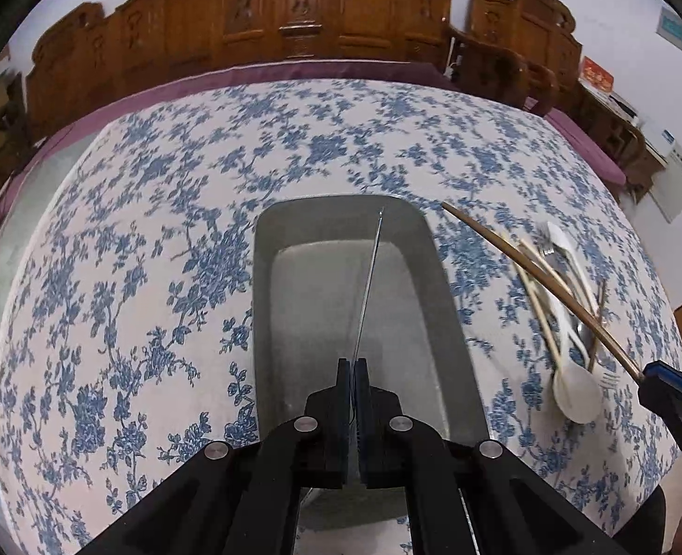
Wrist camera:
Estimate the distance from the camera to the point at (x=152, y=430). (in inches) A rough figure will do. 6
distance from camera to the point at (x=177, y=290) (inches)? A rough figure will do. 9
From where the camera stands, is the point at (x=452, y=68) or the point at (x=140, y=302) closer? point at (x=140, y=302)
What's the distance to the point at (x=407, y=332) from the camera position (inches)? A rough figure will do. 8
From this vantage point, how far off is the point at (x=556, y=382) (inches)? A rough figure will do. 7
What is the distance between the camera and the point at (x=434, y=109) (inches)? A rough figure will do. 17
